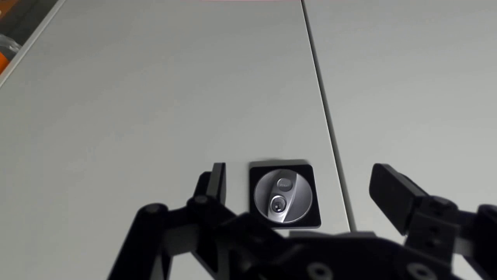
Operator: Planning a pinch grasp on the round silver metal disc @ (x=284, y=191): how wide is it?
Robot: 7.4 cm
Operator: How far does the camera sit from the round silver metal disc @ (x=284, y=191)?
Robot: 33.7 cm
